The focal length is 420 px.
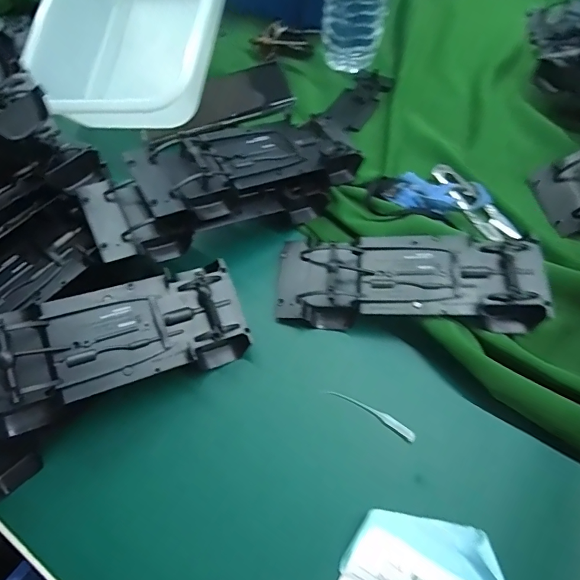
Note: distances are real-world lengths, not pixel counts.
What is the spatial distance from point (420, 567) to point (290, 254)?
23.3 cm

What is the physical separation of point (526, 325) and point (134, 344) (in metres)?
0.273

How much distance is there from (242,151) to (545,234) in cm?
26.9

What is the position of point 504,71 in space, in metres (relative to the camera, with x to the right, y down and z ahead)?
(0.242, -0.247, 0.475)

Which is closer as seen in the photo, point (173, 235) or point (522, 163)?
point (173, 235)

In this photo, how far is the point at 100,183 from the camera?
1.042 feet

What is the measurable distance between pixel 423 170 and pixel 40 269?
1.127ft

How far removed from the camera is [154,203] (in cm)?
29.4

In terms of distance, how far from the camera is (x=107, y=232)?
11.86 inches

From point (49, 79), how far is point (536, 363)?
0.498 m

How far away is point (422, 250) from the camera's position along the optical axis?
12.73 inches

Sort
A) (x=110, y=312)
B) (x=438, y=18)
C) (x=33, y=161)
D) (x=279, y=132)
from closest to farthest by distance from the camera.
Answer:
1. (x=110, y=312)
2. (x=33, y=161)
3. (x=279, y=132)
4. (x=438, y=18)

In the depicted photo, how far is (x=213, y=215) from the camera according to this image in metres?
0.316

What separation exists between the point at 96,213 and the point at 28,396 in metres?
0.135

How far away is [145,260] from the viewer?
12.05 inches

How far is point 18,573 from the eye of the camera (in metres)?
0.615

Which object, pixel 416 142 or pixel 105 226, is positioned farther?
pixel 416 142

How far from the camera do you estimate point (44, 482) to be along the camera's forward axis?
27.5 centimetres

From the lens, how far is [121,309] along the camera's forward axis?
0.285 meters

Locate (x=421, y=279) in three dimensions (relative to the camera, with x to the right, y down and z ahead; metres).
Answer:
(0.099, -0.008, 0.314)

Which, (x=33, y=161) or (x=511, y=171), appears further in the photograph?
(x=511, y=171)

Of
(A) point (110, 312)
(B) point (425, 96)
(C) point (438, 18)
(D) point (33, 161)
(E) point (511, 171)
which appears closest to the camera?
(A) point (110, 312)

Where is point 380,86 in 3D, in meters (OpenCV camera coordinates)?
(0.100, -0.226, 0.465)
